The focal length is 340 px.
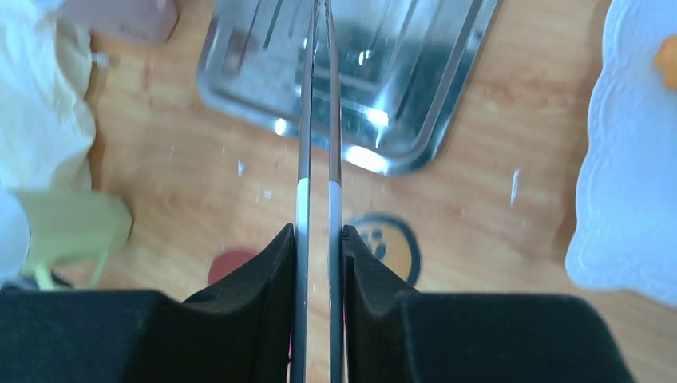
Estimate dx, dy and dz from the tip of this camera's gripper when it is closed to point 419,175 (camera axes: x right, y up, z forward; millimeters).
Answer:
(78, 31, 144)

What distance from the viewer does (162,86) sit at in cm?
38.7

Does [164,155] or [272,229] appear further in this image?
[164,155]

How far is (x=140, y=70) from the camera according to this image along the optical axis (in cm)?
39.8

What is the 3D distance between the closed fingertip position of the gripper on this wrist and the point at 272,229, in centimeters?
20.1

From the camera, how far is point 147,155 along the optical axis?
0.395 m

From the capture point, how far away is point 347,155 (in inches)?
12.13

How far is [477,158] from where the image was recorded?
27.7 cm

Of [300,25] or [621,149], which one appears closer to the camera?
[621,149]

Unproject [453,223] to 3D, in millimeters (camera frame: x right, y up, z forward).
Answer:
(97, -28, 284)

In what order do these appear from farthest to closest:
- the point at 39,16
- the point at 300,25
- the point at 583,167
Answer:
the point at 39,16 → the point at 300,25 → the point at 583,167

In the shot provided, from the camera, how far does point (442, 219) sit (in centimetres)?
28.7

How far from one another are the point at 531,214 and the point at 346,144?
0.526 ft

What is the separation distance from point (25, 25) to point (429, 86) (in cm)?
43.9

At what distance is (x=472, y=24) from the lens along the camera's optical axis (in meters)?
0.271

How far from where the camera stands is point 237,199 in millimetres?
354

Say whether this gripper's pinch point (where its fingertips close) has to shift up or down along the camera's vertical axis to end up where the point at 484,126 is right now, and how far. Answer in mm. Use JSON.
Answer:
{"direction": "up", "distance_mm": 70}

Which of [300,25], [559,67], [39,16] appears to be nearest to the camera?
[559,67]

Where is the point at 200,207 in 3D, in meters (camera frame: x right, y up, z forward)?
(-0.145, -0.020, 0.370)

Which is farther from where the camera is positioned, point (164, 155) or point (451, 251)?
point (164, 155)

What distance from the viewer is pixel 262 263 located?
0.099 metres

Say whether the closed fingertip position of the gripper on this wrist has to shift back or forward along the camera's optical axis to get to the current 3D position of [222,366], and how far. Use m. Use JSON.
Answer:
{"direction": "back", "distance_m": 0.100}

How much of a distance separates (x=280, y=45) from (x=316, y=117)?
82mm

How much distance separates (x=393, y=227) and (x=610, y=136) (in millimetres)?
168

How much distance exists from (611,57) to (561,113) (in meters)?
0.045

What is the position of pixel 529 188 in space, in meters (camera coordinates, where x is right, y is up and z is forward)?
(0.151, 0.001, 0.265)

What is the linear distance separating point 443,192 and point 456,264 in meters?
0.060
